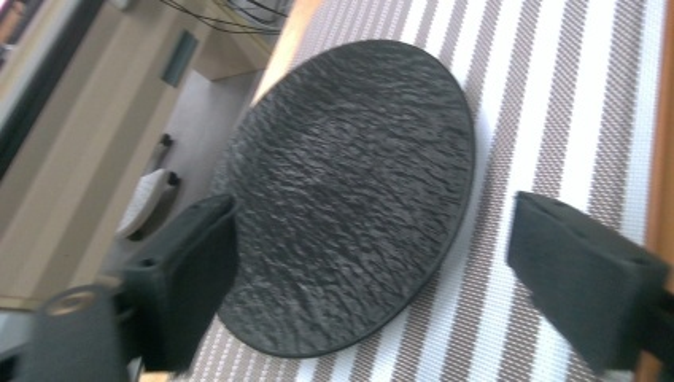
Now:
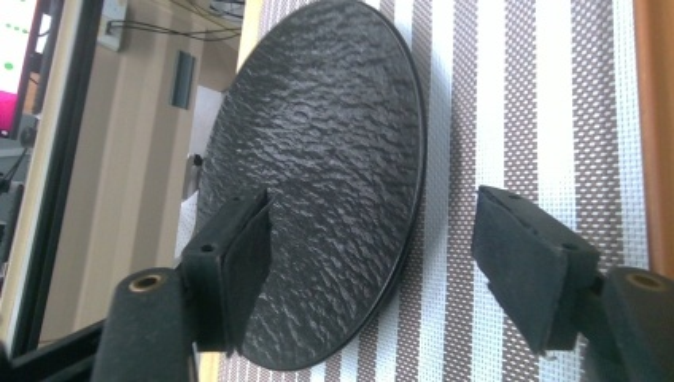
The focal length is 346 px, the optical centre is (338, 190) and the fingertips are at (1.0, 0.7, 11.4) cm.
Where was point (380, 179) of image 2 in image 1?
[418, 205]
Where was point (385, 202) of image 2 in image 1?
[419, 225]
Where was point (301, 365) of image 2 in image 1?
[307, 354]
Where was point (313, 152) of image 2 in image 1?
[349, 166]
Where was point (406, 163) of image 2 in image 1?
[448, 197]
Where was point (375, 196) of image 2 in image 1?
[408, 218]
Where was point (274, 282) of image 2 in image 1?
[280, 274]
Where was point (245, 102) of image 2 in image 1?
[284, 104]
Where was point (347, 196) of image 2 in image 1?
[377, 212]
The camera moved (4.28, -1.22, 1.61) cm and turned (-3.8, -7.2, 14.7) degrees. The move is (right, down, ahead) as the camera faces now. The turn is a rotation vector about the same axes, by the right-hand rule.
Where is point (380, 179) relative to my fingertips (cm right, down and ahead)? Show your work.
Match in image 1: (418, 205)
Lens distortion: small
With the camera's turn undone = (418, 205) rotated by (3.8, 7.2, -14.7) degrees = (463, 155)
Parallax in x = 463 - 380 = 83 px
Pixels from centre = 463 - 338 = 125 px
Depth = (focal length × move right - pixels from centre × move ahead) / parallax = (346 × 4.28 - 125 × 1.61) / 83 = (1480.88 - 201.25) / 83 = 1279.63 / 83 = 15.4 cm
Right of the camera = (x - centre x) × depth / focal length = (380 - 338) × 15.4 / 346 = 1.9 cm
Down from the camera = (y - centre y) × depth / focal length = (179 - 190) × 15.4 / 346 = -0.5 cm
From the fingertips = (right, down, depth) - fingertips = (1.9, -0.5, 15.4) - (1.0, 0.7, 11.4) = (0.9, -1.2, 4.0) cm
If I closed now, would that point be between the fingertips? no
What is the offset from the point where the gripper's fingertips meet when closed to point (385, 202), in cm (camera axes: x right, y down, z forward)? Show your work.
Match in image 1: (419, 225)
Lens distortion: small
With the camera's turn undone = (419, 225) rotated by (3.8, 7.2, -14.7) degrees = (469, 175)
Parallax in x = 469 - 385 = 84 px
Pixels from centre = 469 - 338 = 131 px
Depth = (focal length × move right - pixels from centre × move ahead) / parallax = (346 × 4.28 - 131 × 1.61) / 84 = (1480.88 - 210.91) / 84 = 1269.97 / 84 = 15.1 cm
Right of the camera = (x - centre x) × depth / focal length = (385 - 338) × 15.1 / 346 = 2.1 cm
Down from the camera = (y - centre y) × depth / focal length = (202 - 190) × 15.1 / 346 = 0.5 cm
From the fingertips = (right, down, depth) - fingertips = (2.1, 0.5, 15.1) - (1.0, 0.7, 11.4) = (1.1, -0.2, 3.7) cm
If I closed now, would that point be between the fingertips? no
